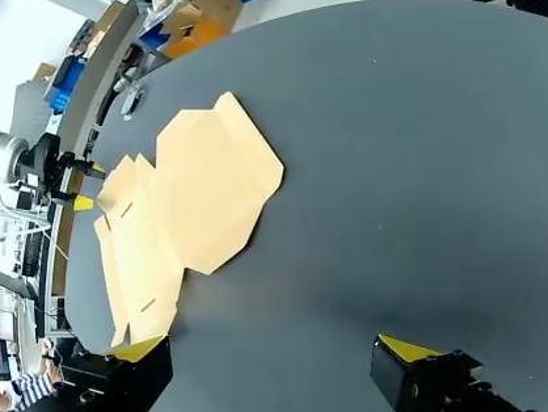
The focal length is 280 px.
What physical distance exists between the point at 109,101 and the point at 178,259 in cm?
262.6

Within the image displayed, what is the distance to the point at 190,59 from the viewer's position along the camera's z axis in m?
0.498

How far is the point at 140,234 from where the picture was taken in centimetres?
41.9

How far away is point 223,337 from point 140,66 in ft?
8.443

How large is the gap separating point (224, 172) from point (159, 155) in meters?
0.176

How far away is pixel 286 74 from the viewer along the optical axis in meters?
0.337

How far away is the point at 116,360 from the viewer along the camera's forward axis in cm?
7.2

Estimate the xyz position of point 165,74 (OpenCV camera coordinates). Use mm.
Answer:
(-241, -307, 544)

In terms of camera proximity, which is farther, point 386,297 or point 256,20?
point 256,20

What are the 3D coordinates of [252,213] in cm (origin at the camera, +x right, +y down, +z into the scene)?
(-2.4, 0.8, 30.2)

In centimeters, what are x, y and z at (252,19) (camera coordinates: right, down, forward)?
(-16.2, -144.7, 176.5)

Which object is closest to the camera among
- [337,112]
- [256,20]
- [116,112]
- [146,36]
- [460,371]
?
[460,371]

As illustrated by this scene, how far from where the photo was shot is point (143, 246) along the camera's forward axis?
407 millimetres

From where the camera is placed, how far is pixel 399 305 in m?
0.199

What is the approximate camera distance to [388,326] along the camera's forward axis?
0.198 m

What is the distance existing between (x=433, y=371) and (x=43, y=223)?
154.4cm

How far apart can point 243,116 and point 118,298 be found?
14.56 inches

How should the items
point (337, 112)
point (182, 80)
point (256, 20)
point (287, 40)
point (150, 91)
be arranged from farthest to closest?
point (256, 20) > point (150, 91) > point (182, 80) > point (287, 40) > point (337, 112)

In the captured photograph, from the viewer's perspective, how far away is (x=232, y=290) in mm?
291

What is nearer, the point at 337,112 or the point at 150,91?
the point at 337,112

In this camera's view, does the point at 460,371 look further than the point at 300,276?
No

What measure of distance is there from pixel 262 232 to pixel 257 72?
23.6cm

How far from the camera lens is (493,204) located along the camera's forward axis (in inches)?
6.96
